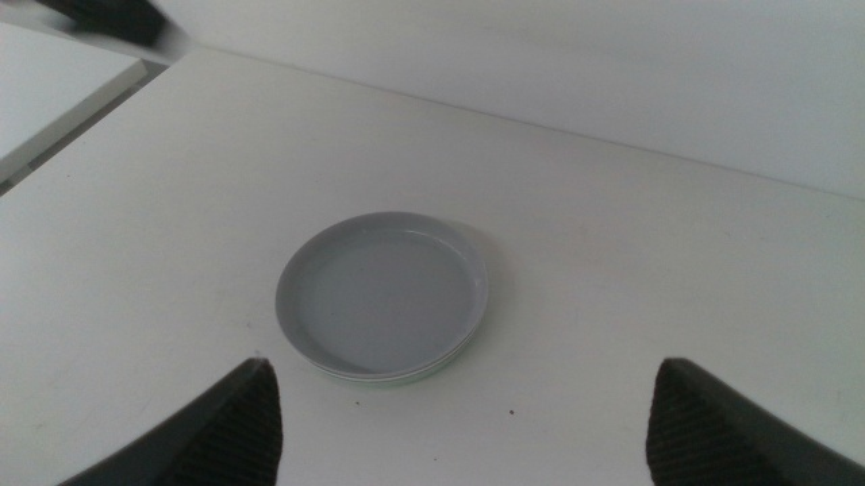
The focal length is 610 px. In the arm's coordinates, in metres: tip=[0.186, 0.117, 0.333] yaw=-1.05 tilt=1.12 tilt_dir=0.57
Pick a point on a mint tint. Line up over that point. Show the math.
Mint tint: at (404, 381)
Spot straight below the gripper: below the picture
Error right in the picture ≈ -0.061 m
Error up in the picture ≈ 0.202 m
Picture right, in the arm's axes = (cos(yaw), sin(yaw)) = (cos(-1.05), sin(-1.05)) = (0.498, -0.867)
Picture up, in the arm's axes = (-sin(yaw), cos(yaw)) = (0.867, 0.498)
Move = error right · picture right + error up · picture up = -0.061 · (0.498, -0.867) + 0.202 · (0.867, 0.498) = (0.145, 0.153) m
Target = tip + move = (0.186, 0.117) + (0.145, 0.153) = (0.331, 0.270) m
Distance to move = √(0.145² + 0.153²) = 0.211 m
Lined up to begin with (within 0.02 m)? 0.211 ≥ 0.02, so no
